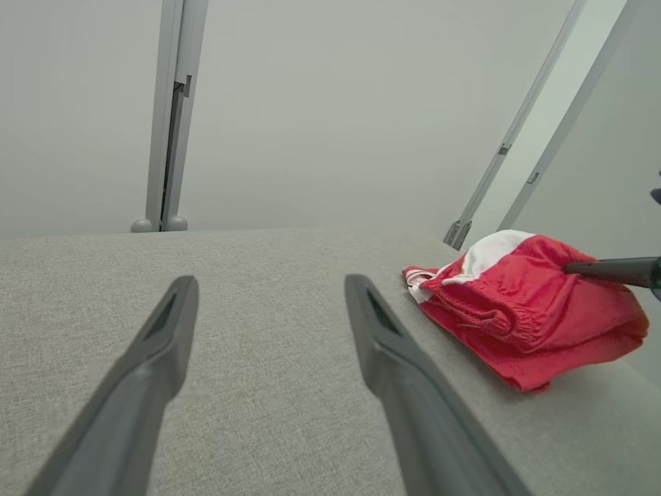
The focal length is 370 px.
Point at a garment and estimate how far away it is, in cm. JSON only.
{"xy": [543, 320], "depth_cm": 31.0}
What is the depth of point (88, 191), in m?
0.612
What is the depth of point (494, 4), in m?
0.822
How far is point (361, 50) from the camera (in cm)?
72.9
